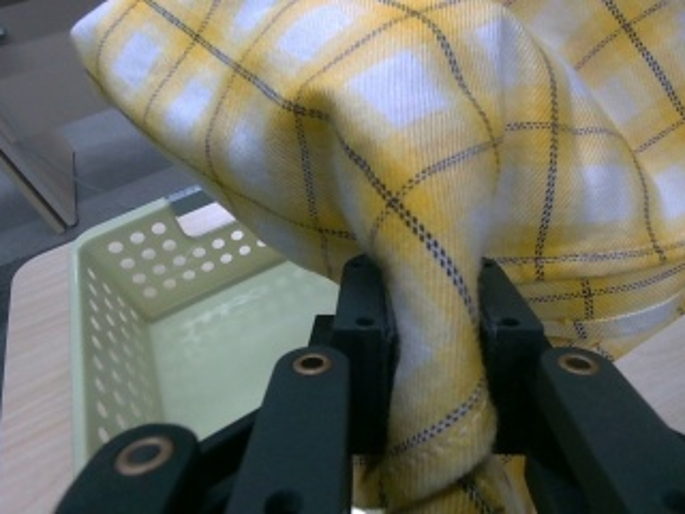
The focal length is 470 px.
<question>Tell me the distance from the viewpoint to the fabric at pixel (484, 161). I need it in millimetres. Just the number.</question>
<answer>82</answer>
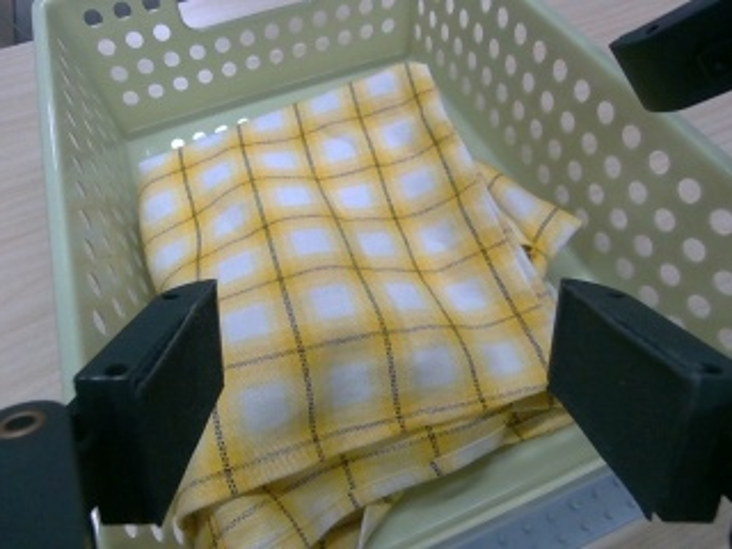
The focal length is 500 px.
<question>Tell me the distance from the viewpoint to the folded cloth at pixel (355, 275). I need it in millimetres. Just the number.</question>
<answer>183</answer>
